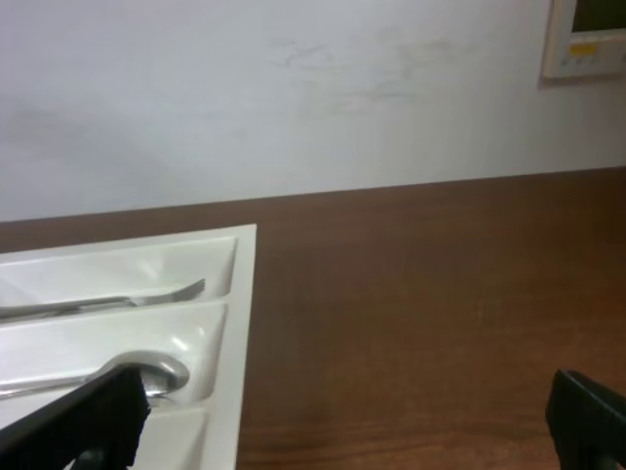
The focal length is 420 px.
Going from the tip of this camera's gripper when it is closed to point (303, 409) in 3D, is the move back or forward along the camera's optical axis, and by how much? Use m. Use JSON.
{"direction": "forward", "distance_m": 0.203}

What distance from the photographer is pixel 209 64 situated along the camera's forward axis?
21.28 inches

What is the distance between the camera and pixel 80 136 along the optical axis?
58.3 cm

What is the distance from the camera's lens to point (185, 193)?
0.623 metres

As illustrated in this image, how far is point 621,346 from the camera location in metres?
0.313

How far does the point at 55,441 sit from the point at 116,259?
38.5cm

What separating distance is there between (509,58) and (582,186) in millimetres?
206

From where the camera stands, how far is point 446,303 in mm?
380

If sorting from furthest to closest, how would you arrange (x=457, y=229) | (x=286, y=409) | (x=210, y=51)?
(x=210, y=51)
(x=457, y=229)
(x=286, y=409)

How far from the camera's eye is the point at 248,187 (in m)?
0.619

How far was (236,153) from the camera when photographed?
23.44 inches

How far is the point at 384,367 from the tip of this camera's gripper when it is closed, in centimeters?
24.3

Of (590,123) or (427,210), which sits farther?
(590,123)

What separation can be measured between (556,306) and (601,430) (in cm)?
33.4

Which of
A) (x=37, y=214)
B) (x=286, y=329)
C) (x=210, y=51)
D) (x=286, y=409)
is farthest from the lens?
(x=37, y=214)

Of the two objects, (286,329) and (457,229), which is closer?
(286,329)

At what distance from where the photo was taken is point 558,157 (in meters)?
0.603

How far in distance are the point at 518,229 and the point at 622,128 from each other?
0.279 meters

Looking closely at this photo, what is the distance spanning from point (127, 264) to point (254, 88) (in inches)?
10.82

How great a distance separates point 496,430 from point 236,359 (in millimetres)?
175

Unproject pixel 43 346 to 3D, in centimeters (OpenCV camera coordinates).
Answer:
(-20.8, 8.6, 34.0)

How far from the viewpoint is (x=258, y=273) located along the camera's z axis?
45.3 cm

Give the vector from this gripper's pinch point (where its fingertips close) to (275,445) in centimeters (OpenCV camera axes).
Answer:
(-3.0, 10.2, 18.1)

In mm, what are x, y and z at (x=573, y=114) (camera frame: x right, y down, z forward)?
(370, -172, 572)

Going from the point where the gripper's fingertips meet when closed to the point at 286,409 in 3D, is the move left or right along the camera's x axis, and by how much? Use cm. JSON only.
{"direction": "left", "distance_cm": 2.5}

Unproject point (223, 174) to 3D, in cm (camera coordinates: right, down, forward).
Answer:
(-12.5, -8.6, 61.0)

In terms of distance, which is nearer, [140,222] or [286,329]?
[286,329]
